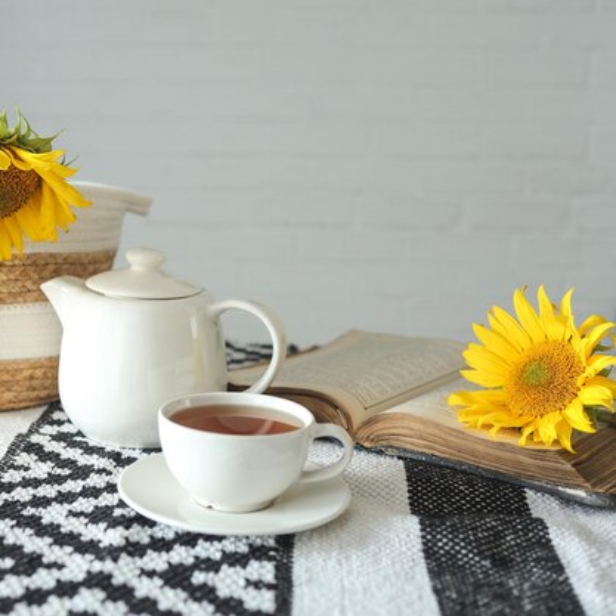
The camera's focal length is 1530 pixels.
Prompt: is the camera less than 0.5 metres away from the white saucer
[a] No [b] Yes
Response: a

Prompt: For this image, is the white teapot less than 3 metres away from the camera?
[a] Yes [b] No
Response: a

Prompt: How far away from the viewer does the spot at [480, 471] sit?
[a] 2.852 metres [b] 1.772 metres [c] 1.101 metres
Response: c

Prompt: Find the depth of the spot at [256, 464].
[a] 0.992 metres [b] 0.506 metres
Response: a

Prompt: How far does the camera sit from the open book?
[a] 0.750 metres [b] 0.494 metres [c] 1.729 metres [d] 1.139 metres
Response: d

Prompt: Estimate the distance that separates the white teapot @ [142, 346] and the white saucer @ [198, 519].
[a] 0.423 metres [b] 0.641 metres [c] 0.279 metres [d] 0.184 metres
Response: d

Prompt: How far does the open book @ [424, 420] sit from the spot at [480, 471]?
[a] 0.117 metres [b] 0.061 metres [c] 0.032 metres [d] 0.222 metres
Response: b

